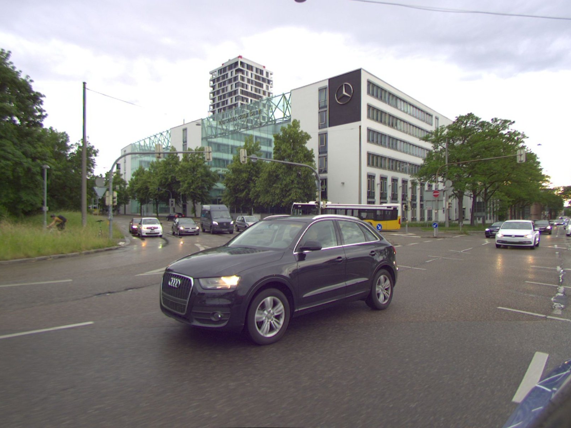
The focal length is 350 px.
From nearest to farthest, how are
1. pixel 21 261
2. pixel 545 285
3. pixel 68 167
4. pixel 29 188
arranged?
pixel 545 285
pixel 21 261
pixel 29 188
pixel 68 167

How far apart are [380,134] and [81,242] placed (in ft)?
167

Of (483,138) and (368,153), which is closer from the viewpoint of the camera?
(483,138)

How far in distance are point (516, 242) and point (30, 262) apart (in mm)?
21609

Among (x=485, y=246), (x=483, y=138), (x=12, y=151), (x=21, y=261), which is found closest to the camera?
(x=21, y=261)

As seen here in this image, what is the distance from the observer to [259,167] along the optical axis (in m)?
55.4

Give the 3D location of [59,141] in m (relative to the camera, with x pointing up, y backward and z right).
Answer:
(8.64, -41.93, -27.94)

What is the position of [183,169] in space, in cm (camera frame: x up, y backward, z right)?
(832, -6732, -1985)

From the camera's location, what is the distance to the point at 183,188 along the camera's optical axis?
65.0 meters

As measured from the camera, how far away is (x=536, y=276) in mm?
9601

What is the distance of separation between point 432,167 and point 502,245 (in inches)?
1198

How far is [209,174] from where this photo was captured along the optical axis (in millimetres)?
71374

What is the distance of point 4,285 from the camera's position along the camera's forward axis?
25.5ft

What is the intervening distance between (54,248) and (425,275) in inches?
550

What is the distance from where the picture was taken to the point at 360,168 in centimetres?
5171

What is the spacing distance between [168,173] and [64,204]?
2868cm

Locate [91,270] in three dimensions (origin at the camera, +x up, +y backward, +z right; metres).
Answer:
(-1.64, -10.38, -5.87)

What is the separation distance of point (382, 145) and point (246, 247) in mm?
54906

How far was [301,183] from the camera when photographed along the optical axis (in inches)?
1855

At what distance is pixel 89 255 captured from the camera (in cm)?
1572

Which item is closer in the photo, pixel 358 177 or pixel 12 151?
pixel 12 151

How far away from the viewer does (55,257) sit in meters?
13.6
